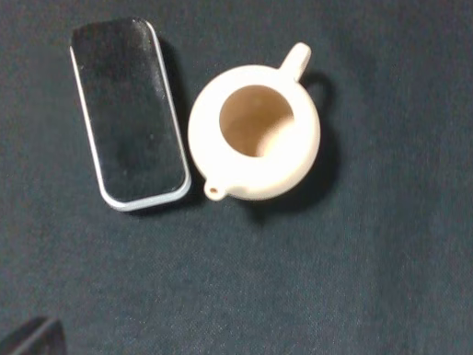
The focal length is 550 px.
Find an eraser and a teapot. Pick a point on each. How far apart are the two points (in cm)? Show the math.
Eraser: pixel (129, 110), depth ~ 37.3 cm
Teapot: pixel (254, 134), depth ~ 39.5 cm
Difference in the image plane ~ 8.5 cm
Depth difference = 39.5 - 37.3 = 2.2 cm
Straight-line distance = sqrt(difference in the image plane**2 + depth difference**2) = sqrt(8.5**2 + 2.2**2) = 8.8 cm
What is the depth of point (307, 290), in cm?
39.0
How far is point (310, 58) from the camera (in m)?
0.418
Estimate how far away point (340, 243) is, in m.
0.397
